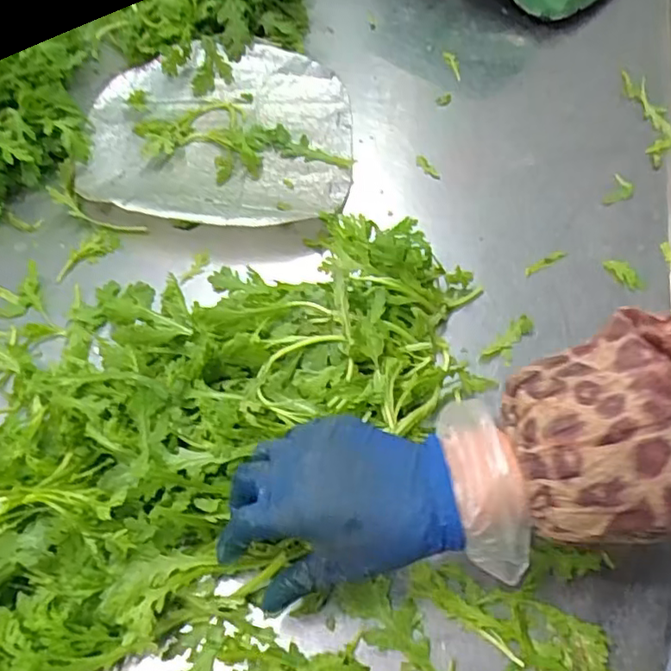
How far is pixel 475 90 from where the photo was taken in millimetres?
717

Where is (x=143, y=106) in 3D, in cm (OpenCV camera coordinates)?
(-18.8, -22.4, 60.2)

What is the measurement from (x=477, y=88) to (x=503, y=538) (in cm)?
58.7

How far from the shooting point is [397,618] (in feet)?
1.217

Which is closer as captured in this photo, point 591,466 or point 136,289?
point 591,466

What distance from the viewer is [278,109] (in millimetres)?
620

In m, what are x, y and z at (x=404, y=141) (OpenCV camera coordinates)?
(0.069, -0.191, 0.608)

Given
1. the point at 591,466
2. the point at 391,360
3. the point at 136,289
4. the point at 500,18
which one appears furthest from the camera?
the point at 500,18

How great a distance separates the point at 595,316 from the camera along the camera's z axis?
510 millimetres

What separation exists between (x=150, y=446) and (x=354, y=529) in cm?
14.3

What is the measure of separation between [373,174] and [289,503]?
1.196ft

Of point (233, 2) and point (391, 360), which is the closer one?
point (391, 360)

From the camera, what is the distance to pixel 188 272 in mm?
509

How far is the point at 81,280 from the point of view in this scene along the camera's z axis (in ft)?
1.629

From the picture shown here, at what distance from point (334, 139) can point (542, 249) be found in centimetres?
22.7

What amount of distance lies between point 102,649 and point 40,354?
0.224 meters

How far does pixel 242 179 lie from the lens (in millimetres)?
563

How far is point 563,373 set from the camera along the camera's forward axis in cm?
31.8

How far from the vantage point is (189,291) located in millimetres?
502

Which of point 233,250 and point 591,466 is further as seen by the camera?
point 233,250

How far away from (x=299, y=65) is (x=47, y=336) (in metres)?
0.369

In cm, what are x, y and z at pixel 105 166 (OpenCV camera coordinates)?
(-21.1, -15.5, 56.4)

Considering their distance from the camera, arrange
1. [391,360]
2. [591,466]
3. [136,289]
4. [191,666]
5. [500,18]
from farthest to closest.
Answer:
[500,18], [136,289], [391,360], [191,666], [591,466]
